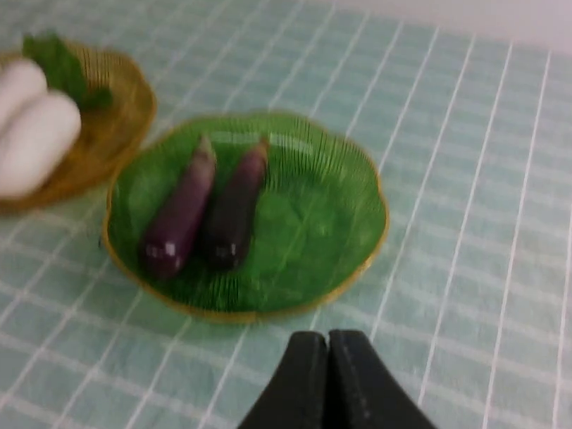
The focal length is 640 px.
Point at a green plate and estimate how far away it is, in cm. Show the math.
Location: (320, 224)
Edge pixels: (103, 225), (388, 209)
Size in the image = sqrt((388 - 103)**2 + (225 - 209)**2) = 285 px
Actual size ~ 24.7 cm
Depth = focal length * actual size / size in the image = 640 * 24.7 / 285 = 55.5 cm
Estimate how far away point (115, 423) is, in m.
0.460
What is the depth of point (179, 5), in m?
0.868
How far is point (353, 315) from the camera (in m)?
0.531
